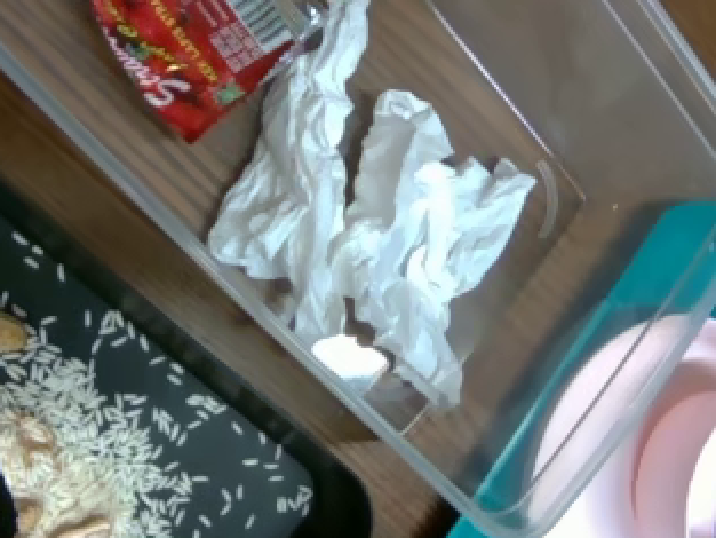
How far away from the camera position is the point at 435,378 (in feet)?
1.07

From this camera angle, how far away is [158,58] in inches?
10.66

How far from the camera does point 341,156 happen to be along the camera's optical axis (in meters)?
0.33

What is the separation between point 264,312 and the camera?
28.8cm

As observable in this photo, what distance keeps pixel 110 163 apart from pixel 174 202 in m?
0.04

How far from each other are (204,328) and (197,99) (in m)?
0.10

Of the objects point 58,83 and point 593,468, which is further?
point 58,83

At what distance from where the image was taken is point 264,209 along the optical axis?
30.3cm

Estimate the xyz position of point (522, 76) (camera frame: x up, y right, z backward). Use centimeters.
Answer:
(9.0, 7.7, -34.5)

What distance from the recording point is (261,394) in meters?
0.32

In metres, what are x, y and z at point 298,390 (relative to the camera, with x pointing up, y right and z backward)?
(-0.052, -0.026, -0.325)

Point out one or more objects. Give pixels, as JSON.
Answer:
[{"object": "clear tub", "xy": [639, 122]}]

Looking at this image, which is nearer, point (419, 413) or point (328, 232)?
point (328, 232)

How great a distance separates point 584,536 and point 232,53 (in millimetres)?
286

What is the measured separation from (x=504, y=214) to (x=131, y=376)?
6.83 inches

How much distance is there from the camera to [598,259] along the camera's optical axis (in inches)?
15.07

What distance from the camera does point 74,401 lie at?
0.29 meters

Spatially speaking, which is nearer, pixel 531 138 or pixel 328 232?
pixel 328 232
